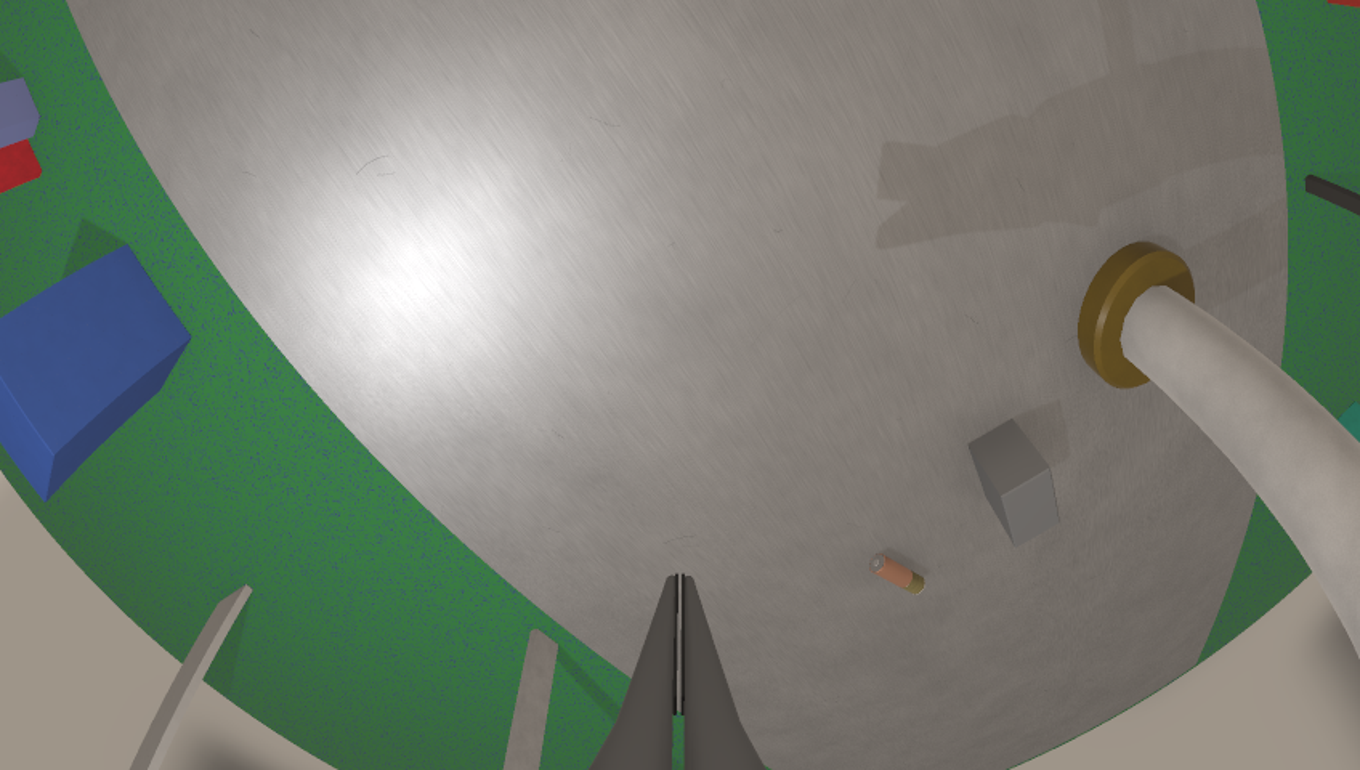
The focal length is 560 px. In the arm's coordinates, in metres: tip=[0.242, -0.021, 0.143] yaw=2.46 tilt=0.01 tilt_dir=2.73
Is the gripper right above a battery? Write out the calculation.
Battery: pixel (897, 573)
Going straight down, the gripper lands at: (678, 330)
Error right in the image ≈ 0.150 m
Error up in the image ≈ -0.172 m
Image right, in the arm's axes = (cos(yaw), sin(yaw)) = (cos(2.46), sin(2.46)) = (-0.777, 0.630)
Image up, in the arm's axes = (-sin(yaw), cos(yaw)) = (-0.630, -0.777)
Move = error right · image right + error up · image up = 0.150 · (-0.777, 0.630) + (-0.172) · (-0.630, -0.777) = (-0.008, 0.228) m
Target = tip + move = (0.242, -0.021) + (-0.008, 0.228) = (0.234, 0.207) m
Length of the move = √((-0.008)² + 0.228²) = 0.228 m
Lined up (within 0.02 m)? 0.228 ≥ 0.02, so no
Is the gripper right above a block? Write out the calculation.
Block: pixel (1015, 482)
Going straight down, the gripper lands at: (678, 330)
Error right in the image ≈ 0.185 m
Error up in the image ≈ -0.065 m
Image right, in the arm's axes = (cos(yaw), sin(yaw)) = (cos(2.46), sin(2.46)) = (-0.777, 0.630)
Image up, in the arm's axes = (-sin(yaw), cos(yaw)) = (-0.630, -0.777)
Move = error right · image right + error up · image up = 0.185 · (-0.777, 0.630) + (-0.065) · (-0.630, -0.777) = (-0.103, 0.167) m
Target = tip + move = (0.242, -0.021) + (-0.103, 0.167) = (0.139, 0.146) m
Length of the move = √((-0.103)² + 0.167²) = 0.196 m
Lined up (within 0.02 m)? 0.196 ≥ 0.02, so no
